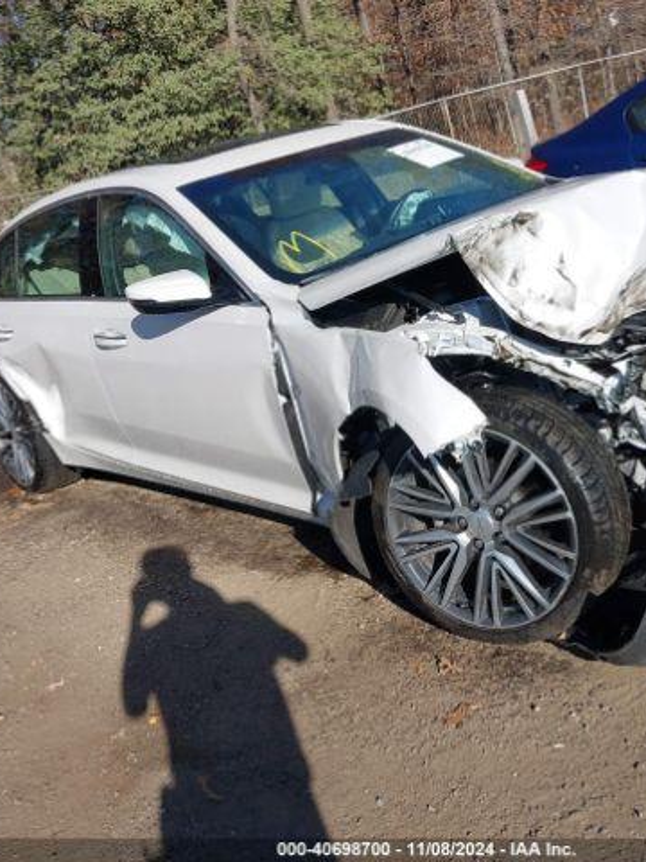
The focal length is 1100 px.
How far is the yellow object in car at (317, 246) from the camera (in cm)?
430.1
